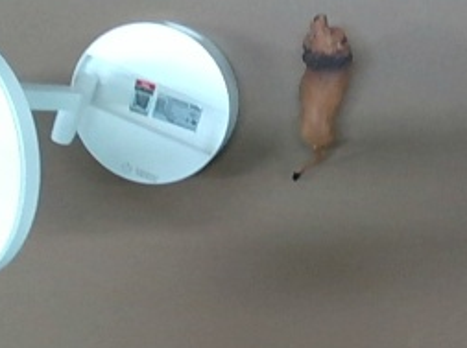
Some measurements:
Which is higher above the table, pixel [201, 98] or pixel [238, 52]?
It's pixel [201, 98].
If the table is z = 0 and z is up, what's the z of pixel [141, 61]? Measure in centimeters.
Its height is 3.1 cm.
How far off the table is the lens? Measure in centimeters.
It's 53.3 cm up.
